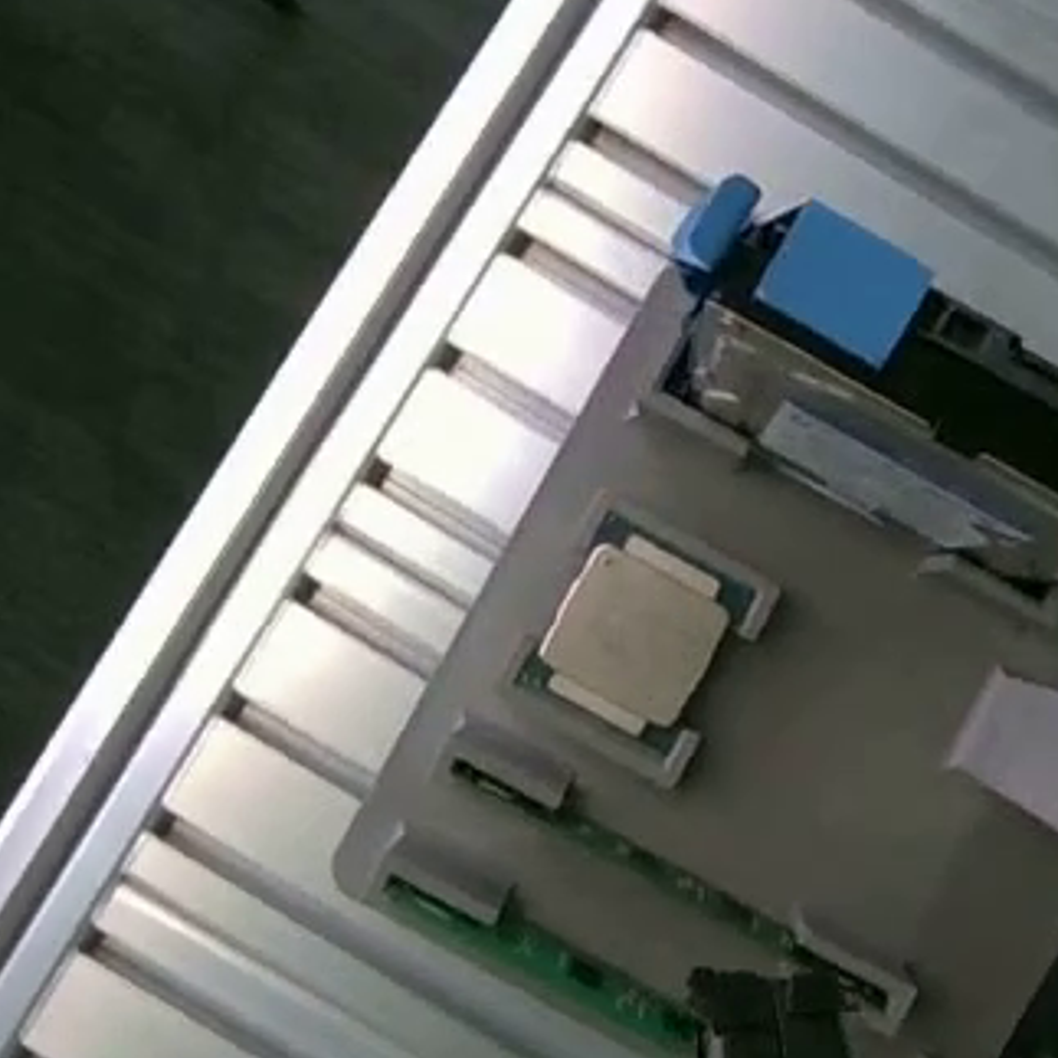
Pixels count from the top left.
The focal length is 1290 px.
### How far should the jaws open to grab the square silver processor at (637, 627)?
Around 4.5 centimetres

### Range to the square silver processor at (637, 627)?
Around 35.9 centimetres

